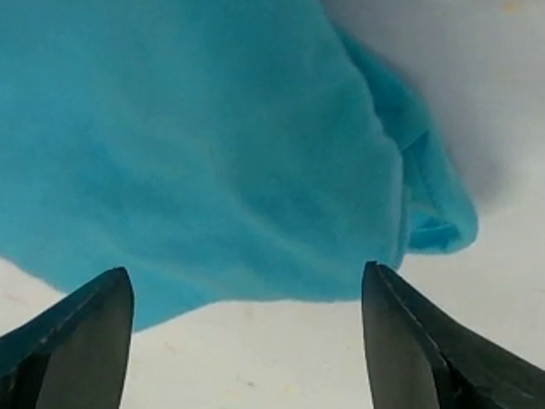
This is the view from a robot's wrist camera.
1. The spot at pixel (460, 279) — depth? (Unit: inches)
10 inches
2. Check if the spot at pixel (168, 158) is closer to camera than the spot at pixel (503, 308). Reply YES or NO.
YES
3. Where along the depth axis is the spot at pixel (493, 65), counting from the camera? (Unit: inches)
7 inches
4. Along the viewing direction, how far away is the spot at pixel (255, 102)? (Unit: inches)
7 inches
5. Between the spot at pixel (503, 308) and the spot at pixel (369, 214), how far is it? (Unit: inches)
5 inches
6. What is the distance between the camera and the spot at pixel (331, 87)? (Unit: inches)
6 inches
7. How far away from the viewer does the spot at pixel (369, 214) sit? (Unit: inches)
7 inches
